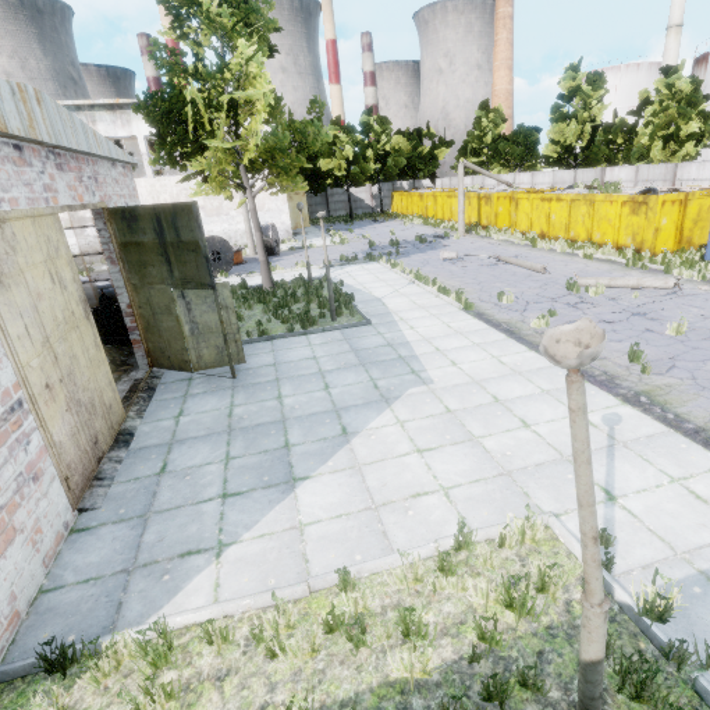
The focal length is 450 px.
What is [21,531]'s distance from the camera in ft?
17.5

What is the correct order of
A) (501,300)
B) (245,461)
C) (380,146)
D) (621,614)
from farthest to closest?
(380,146) → (501,300) → (245,461) → (621,614)

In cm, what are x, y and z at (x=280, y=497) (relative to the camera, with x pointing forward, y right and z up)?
(644, -104, -204)

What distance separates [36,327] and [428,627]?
20.6 ft

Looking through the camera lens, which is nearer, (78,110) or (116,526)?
(116,526)

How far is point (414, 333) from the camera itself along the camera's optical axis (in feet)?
41.0

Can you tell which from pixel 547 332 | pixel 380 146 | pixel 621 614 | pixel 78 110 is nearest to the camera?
pixel 547 332

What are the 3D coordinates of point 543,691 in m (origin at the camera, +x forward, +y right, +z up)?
(3.62, 1.60, -2.84)

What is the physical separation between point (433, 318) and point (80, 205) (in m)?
9.17

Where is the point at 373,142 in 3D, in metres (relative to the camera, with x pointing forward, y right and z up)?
(51.49, 2.36, 24.42)

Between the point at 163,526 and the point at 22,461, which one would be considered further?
the point at 163,526

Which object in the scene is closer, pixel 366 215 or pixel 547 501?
pixel 547 501

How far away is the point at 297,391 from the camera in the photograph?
9703mm

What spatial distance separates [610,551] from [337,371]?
23.0 ft

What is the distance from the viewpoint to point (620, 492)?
18.6 feet

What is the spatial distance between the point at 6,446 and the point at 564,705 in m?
6.20

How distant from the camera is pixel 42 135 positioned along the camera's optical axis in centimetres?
719

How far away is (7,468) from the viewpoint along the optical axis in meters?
5.29

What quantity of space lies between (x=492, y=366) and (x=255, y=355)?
6161 millimetres

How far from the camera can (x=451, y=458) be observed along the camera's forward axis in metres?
6.81

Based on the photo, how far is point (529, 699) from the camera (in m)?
3.57

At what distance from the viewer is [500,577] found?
168 inches

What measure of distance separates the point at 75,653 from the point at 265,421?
4.59 m
